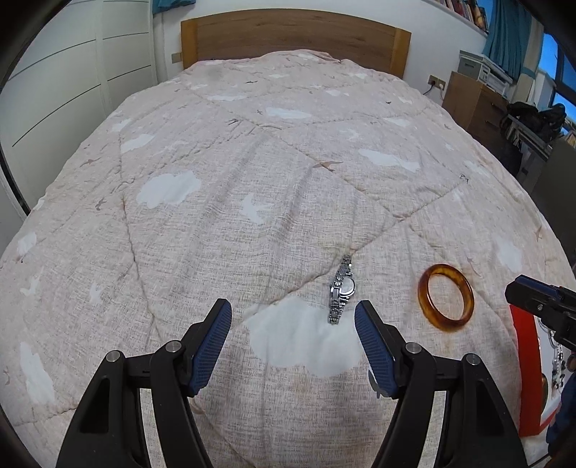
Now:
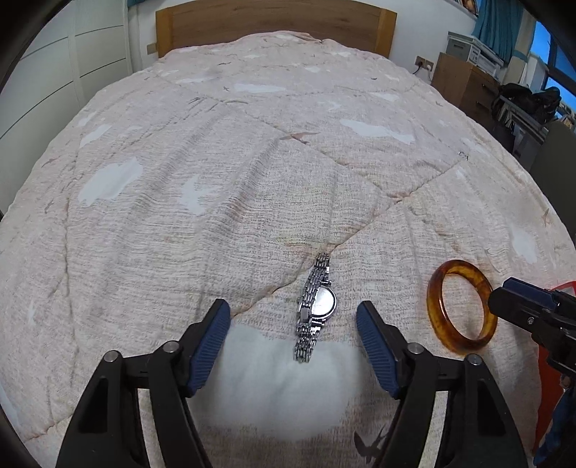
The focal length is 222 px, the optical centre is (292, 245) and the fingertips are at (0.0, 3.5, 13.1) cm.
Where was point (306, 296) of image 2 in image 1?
[336, 282]
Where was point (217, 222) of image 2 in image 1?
[276, 230]
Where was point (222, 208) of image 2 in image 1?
[278, 220]
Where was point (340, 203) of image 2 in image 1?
[359, 221]
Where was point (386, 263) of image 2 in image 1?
[389, 263]
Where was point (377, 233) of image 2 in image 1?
[384, 243]
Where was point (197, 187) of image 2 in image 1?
[254, 203]
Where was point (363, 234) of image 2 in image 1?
[374, 243]
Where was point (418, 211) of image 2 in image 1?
[415, 228]
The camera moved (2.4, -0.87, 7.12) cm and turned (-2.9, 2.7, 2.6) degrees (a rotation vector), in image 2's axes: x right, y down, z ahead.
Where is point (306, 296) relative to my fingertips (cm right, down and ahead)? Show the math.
Same point in image 1: (336, 282)
Lens distortion: small
Corrected for the turn = (336, 282) rotated by (2.9, -2.7, -2.6) degrees = (326, 269)
Disparity in y = 269 - 296 = -27 px
Pixels from centre = 269 - 245 = 24 px
Depth = (focal length * move down - pixels from centre * move ahead) / disparity = (222 * (-0.87) - 24 * 7.12) / (-27) = (-193.14 - 170.88) / (-27) = -364.02 / (-27) = 13.5 cm
Right of the camera = (x - centre x) * depth / focal length = (306 - 292) * 13.5 / 222 = 0.9 cm
Down from the camera = (y - centre y) * depth / focal length = (296 - 245) * 13.5 / 222 = 3.1 cm
Offset = (right, down, depth) - fingertips = (0.9, 3.1, 13.5) - (0.0, 3.5, 13.1) = (0.9, -0.4, 0.4) cm
If I closed now, would that point be between the fingertips? yes
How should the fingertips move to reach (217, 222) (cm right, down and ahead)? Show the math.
Same point in image 1: (276, 230)
Lens distortion: small
Corrected for the turn = (276, 230) rotated by (2.9, -2.7, -2.6) degrees = (264, 220)
Disparity in x = 264 - 217 = 47 px
Pixels from centre = 264 - 292 = -28 px
Depth = (focal length * move right - pixels from centre * move ahead) / disparity = (222 * 2.4 - (-28) * 7.12) / 47 = (532.8 - (-199.36)) / 47 = 732.16 / 47 = 15.6 cm
Right of the camera ≈ -5.5 cm
Down from the camera ≈ -1.7 cm
Offset = (right, down, depth) - fingertips = (-5.5, -1.7, 15.6) - (0.0, 3.5, 13.1) = (-5.5, -5.2, 2.5) cm
If I closed now, would that point be between the fingertips? no
